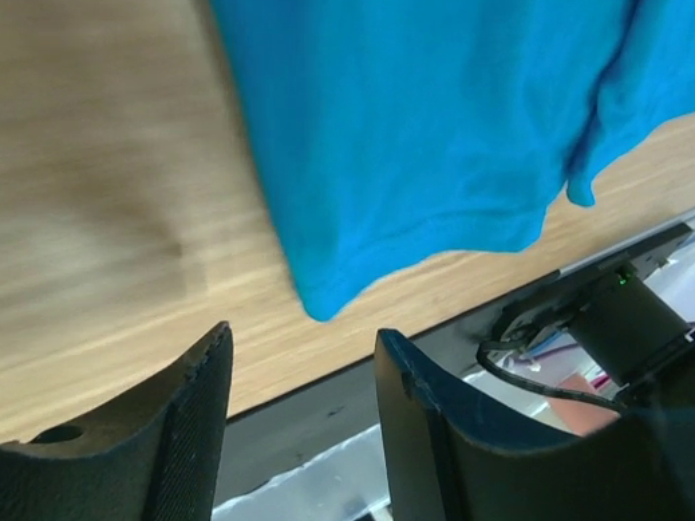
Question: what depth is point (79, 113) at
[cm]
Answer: ~9.5 centimeters

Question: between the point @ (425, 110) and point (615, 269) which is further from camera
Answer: Point (615, 269)

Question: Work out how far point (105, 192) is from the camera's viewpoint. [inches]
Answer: ~4.4 inches

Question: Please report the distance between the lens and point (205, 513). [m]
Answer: ~0.108 meters

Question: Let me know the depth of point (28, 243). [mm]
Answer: ~110 millimeters

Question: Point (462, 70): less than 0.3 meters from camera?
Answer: Yep

